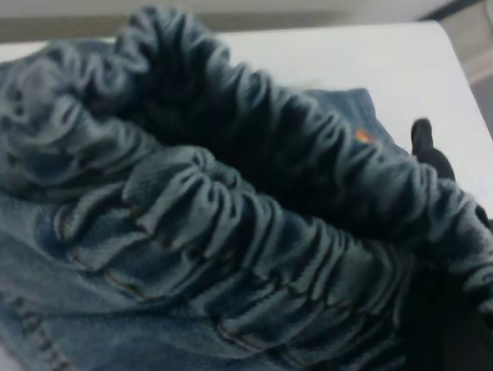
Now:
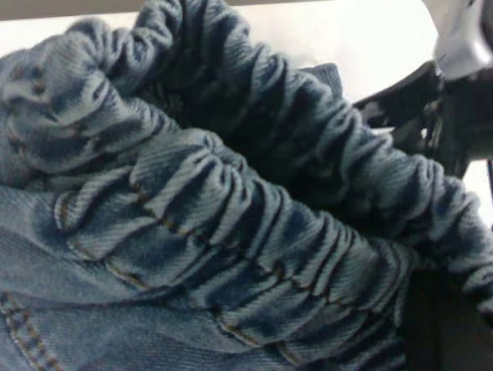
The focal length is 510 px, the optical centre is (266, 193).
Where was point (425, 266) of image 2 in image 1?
moved
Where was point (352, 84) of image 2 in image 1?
[378, 107]
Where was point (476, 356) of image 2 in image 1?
on the gripper
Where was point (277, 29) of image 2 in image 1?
[309, 54]
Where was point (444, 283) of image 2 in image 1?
on the gripper
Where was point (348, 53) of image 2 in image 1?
[375, 78]
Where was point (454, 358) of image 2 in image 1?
on the gripper
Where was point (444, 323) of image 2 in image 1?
on the gripper
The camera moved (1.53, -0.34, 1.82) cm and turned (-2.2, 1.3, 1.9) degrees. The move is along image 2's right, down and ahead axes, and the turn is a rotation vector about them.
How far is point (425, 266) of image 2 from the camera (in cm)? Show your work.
In image 1: it moved, so can't triangulate
Depth by eye ≈ 11.9 cm
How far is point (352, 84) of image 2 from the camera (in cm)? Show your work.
In image 1: (378, 107)
Lens distortion: small
Corrected for the turn = (378, 107) rotated by (2.2, -1.3, -1.9) degrees = (363, 84)
Parallax in x = 363 − 352 = 11 px
Pixels from centre = 363 − 266 = 97 px
Depth = (focal length × move right − pixels from centre × move ahead) / parallax = (510 × 1.53 − 97 × 1.82) / 11 = (780.3 − 176.54) / 11 = 603.76 / 11 = 54.9 cm
